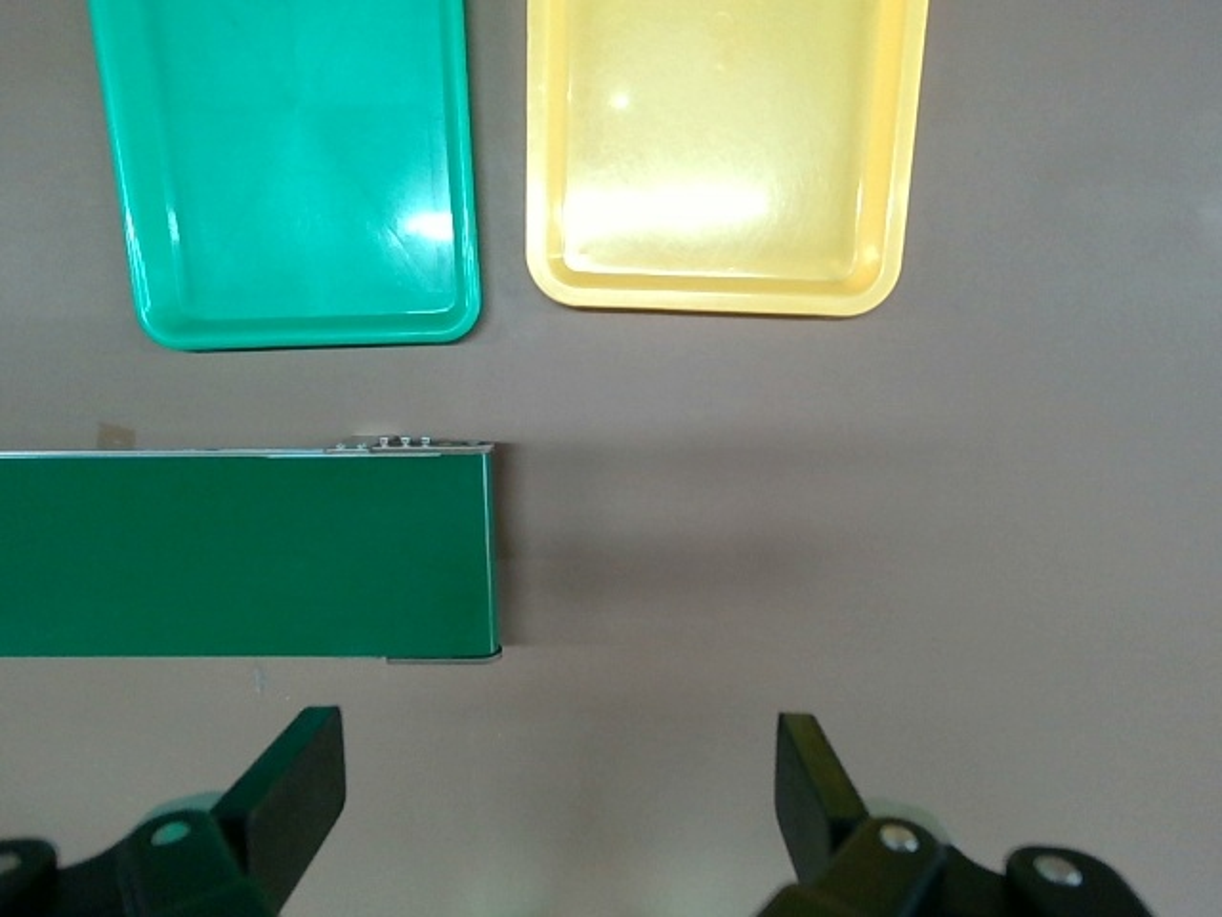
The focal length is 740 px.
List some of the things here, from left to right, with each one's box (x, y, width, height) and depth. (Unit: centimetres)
green plastic tray: [0, 443, 498, 218]; 51.9 cm
green plastic tray: [90, 0, 391, 350]; 53.4 cm
yellow plastic tray: [527, 0, 401, 317]; 52.8 cm

